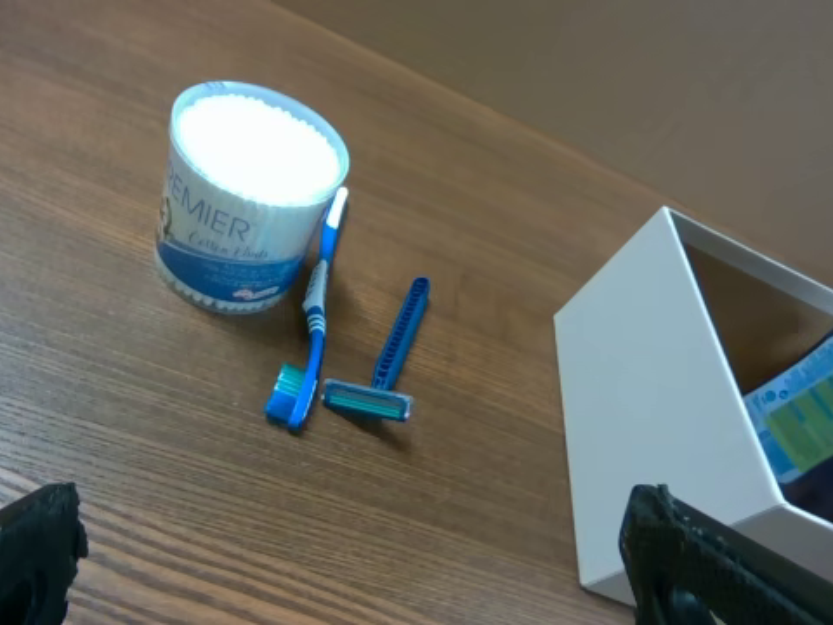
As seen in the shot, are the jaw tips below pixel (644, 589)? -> no
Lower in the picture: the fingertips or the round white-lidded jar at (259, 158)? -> the fingertips
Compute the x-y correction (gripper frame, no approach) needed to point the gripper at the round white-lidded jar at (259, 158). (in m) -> left by 0.042 / up by 0.024
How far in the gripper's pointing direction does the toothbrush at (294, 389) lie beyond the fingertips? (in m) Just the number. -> 0.146
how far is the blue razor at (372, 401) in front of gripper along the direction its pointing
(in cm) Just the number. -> 15.1
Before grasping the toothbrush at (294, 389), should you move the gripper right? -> no
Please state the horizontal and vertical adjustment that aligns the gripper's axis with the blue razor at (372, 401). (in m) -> right by 0.008 / down by 0.083
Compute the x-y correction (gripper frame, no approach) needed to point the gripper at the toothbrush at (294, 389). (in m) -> left by 0.028 / down by 0.073
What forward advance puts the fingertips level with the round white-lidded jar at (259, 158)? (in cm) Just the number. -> 18.1
